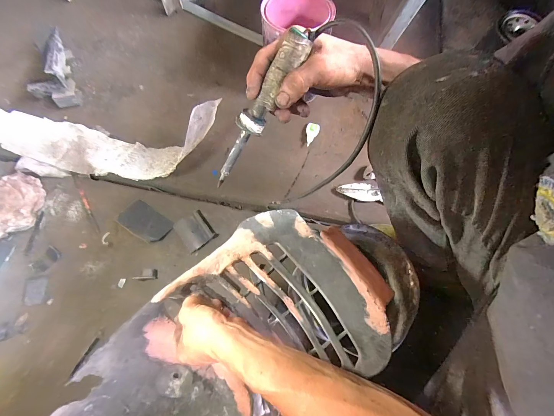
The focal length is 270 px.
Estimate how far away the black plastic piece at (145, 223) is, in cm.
60.8
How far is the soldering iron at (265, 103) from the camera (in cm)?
30.7
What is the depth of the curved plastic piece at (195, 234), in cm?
59.6
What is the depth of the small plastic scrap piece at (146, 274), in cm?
55.9
